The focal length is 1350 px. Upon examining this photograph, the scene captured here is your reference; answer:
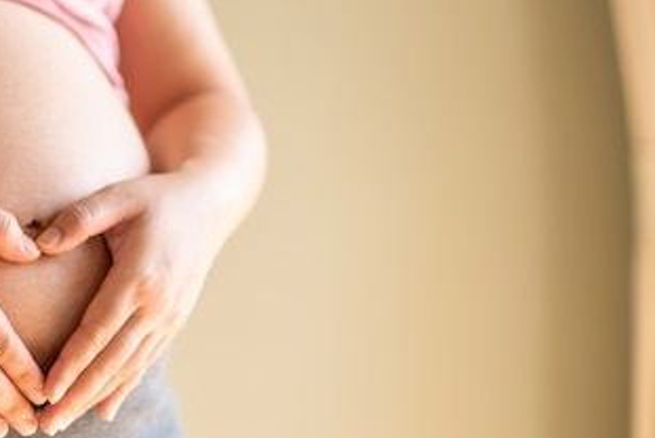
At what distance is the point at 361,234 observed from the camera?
181 centimetres

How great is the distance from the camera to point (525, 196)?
6.09 ft

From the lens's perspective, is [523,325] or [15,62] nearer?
[15,62]

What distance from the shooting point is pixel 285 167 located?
180 centimetres

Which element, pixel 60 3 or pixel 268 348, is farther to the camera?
pixel 268 348

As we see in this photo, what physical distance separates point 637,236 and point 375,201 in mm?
347

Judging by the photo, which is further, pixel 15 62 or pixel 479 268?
pixel 479 268

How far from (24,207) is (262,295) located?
91 centimetres

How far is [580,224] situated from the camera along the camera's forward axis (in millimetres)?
1868

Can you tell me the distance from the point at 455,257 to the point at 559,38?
1.08 feet

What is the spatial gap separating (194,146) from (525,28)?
91cm

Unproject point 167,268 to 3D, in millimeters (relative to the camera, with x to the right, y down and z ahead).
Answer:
(-106, 33, 884)

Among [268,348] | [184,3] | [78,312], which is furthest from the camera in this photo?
[268,348]

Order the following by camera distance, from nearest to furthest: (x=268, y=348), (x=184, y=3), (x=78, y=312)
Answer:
(x=78, y=312), (x=184, y=3), (x=268, y=348)

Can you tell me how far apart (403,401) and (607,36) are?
566mm

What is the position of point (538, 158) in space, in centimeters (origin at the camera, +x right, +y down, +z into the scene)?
(28, -8, 186)

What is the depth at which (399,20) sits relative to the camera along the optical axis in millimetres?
1819

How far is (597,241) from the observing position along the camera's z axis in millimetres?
1872

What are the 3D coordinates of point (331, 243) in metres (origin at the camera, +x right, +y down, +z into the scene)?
(0.01, 0.03, 1.80)

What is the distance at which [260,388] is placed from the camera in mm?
1778

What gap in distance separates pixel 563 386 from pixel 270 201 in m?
0.47

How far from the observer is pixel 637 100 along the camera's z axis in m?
1.75

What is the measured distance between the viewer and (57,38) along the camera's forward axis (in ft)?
3.24
